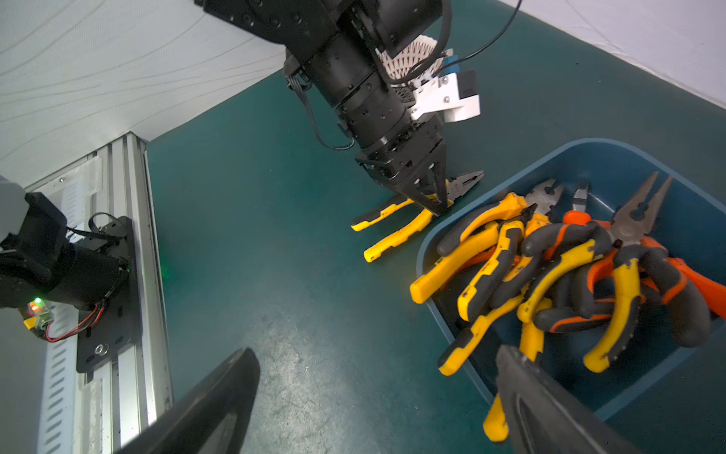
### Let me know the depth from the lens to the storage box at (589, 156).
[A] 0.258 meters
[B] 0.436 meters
A

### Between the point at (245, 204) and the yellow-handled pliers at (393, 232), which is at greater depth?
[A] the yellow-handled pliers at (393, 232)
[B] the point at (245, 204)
B

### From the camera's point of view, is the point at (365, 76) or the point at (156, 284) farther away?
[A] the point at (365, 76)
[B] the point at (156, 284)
B

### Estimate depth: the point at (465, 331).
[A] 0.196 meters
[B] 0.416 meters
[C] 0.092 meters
A

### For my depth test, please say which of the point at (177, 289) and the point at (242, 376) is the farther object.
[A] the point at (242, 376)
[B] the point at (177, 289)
B

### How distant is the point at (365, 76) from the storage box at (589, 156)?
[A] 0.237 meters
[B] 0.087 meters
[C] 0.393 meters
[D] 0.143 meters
A

